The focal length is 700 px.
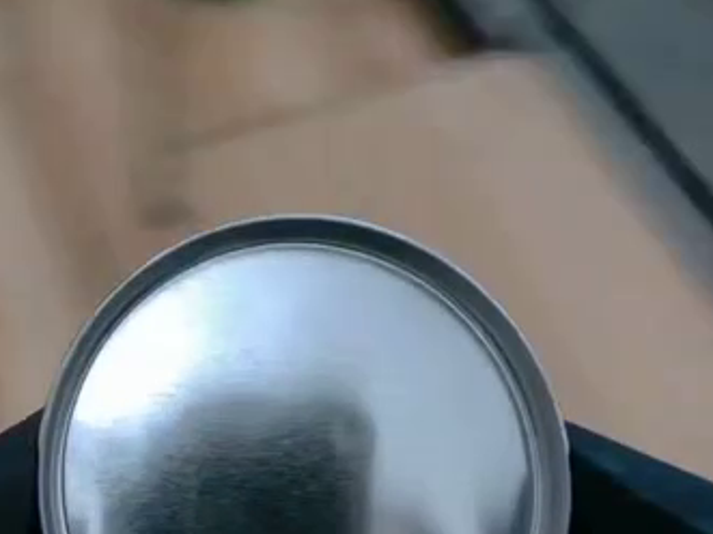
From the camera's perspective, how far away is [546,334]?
0.993 feet

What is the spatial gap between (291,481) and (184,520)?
0.015m

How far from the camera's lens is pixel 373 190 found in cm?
31.6

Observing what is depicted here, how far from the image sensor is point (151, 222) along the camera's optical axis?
13.17 inches

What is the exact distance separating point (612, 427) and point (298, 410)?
0.229 metres

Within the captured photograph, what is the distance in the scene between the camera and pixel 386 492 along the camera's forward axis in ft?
0.302

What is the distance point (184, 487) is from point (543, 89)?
1.070 ft

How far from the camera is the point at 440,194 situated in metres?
0.323

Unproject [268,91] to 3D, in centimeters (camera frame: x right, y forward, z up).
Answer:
(-4.9, 38.7, 9.5)

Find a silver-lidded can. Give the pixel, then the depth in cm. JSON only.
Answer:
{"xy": [298, 461], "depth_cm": 9.1}

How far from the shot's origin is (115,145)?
34.9cm

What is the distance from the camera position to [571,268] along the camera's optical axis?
322mm

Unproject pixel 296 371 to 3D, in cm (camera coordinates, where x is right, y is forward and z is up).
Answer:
(-0.8, 9.5, -1.4)

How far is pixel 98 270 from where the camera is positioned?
0.316 m

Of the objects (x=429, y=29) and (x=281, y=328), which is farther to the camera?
(x=429, y=29)

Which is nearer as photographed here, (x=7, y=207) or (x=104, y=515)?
(x=104, y=515)

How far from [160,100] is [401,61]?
12.5cm

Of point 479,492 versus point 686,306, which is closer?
point 479,492
